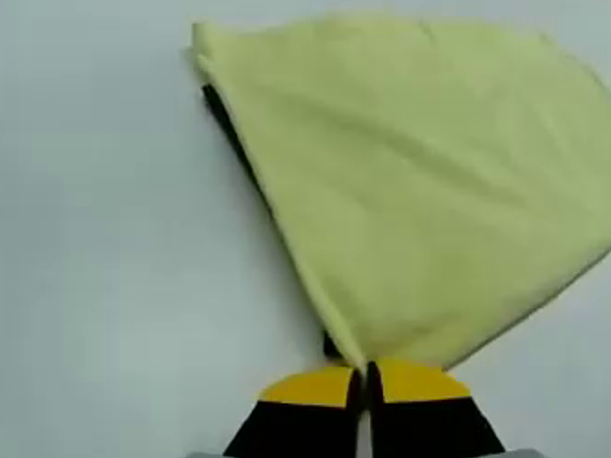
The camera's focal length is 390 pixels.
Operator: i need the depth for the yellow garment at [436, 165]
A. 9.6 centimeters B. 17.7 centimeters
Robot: B
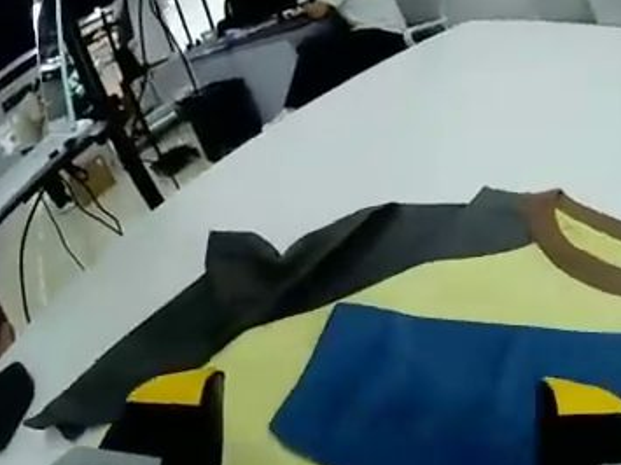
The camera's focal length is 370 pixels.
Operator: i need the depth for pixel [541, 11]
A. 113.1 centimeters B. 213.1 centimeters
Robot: A
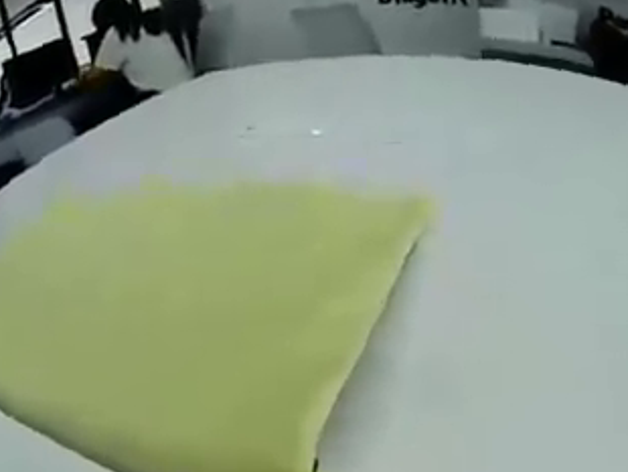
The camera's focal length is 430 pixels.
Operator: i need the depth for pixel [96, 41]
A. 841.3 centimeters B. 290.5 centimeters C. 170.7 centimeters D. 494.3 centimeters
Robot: C
